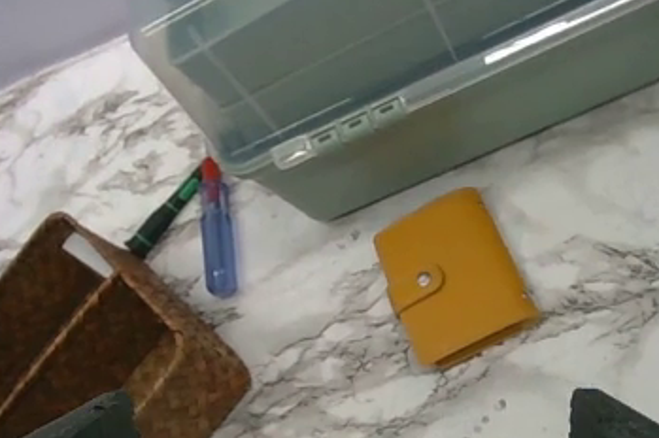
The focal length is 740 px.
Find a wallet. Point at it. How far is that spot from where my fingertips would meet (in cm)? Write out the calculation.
Where the fingertips would meet: pixel (348, 410), depth ≈ 14.9 cm
Wallet: pixel (457, 293), depth ≈ 46.7 cm
Ahead = object depth − fingertip depth = 46.7 − 14.9 = 31.8 cm
Right of the fingertips ≈ 5.6 cm
Down from the fingertips ≈ -3.2 cm
Distance = √(ahead² + right² + down²) = √(31.8² + 5.6² + (-3.2)²) = 32.4 cm
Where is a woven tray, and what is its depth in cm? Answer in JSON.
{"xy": [80, 335], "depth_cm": 51.5}
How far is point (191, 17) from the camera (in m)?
0.365
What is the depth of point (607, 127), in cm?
48.6
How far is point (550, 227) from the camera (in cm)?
47.8
